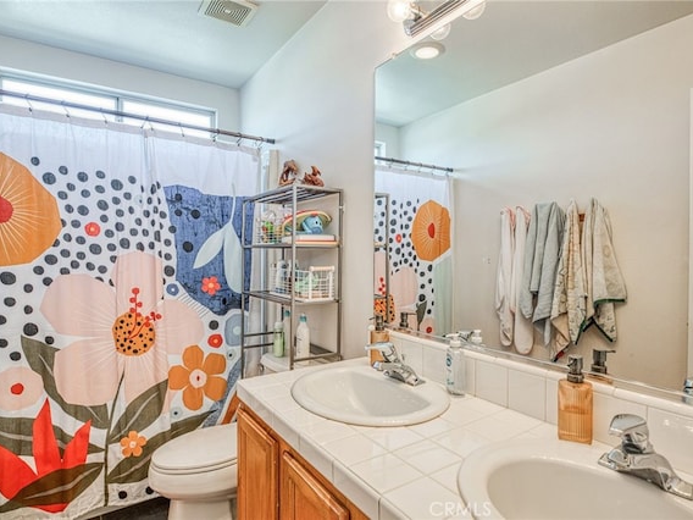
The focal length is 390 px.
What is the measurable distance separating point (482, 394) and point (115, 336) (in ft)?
5.89

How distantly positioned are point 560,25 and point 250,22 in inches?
64.5

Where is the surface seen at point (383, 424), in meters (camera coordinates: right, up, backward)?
(0.09, -0.40, -0.95)

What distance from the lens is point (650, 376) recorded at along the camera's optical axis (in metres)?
0.81

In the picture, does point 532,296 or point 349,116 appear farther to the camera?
point 349,116

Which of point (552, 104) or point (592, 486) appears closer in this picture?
point (592, 486)

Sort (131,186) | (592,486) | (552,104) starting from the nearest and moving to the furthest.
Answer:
(592,486) → (552,104) → (131,186)

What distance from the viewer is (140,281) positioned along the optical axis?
2093mm

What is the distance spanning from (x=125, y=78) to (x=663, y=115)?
288 cm

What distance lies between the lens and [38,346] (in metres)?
1.88

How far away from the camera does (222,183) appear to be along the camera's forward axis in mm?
2310

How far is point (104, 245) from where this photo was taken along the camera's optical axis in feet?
6.64

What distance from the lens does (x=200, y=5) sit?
76.5 inches

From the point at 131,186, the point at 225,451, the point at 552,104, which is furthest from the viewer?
the point at 131,186

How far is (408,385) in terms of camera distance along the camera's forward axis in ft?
4.01

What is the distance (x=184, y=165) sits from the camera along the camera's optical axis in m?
2.21

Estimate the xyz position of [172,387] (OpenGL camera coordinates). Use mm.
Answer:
(-933, -688, -2153)

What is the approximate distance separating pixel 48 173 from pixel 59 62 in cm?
98

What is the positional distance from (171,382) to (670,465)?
2.14 m

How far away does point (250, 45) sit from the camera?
2.30 meters

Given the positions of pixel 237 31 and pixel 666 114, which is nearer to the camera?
pixel 666 114

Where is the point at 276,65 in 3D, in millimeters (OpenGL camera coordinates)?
(-422, 1176, -2391)

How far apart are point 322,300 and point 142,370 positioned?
1094 mm
